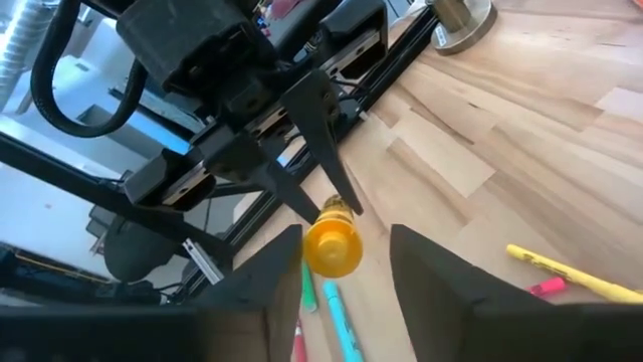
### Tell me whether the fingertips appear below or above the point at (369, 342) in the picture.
The fingertips appear above the point at (369, 342) in the picture.

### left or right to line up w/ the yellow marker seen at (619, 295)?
Compared with the jaws, the yellow marker seen at (619, 295) is off to the right.

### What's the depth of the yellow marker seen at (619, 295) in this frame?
Looking through the camera, the yellow marker seen at (619, 295) is about 8 in away.

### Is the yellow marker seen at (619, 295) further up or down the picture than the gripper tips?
In the picture, the yellow marker seen at (619, 295) appears further down.

